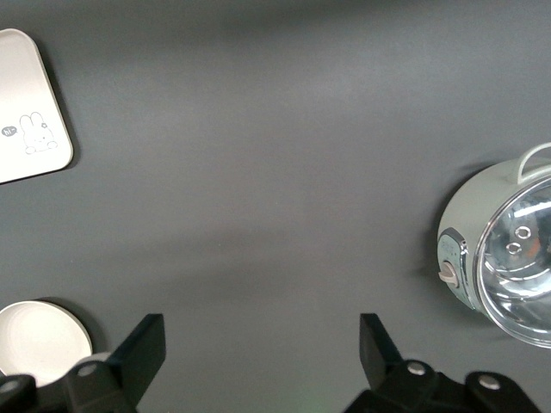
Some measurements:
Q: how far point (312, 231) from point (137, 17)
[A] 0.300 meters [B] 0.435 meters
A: B
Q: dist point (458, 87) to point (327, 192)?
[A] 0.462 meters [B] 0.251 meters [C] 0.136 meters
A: B
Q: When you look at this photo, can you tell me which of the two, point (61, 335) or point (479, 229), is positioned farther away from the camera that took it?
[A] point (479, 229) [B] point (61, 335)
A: B
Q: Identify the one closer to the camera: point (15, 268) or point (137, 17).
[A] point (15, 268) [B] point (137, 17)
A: B
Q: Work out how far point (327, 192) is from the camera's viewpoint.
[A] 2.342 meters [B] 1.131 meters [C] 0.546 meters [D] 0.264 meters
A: C
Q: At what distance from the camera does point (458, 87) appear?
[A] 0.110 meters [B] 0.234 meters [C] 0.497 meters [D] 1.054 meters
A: C
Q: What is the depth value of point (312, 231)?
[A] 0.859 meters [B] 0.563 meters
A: B
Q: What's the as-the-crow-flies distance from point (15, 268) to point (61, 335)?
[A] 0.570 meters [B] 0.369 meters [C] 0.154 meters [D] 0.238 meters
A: C
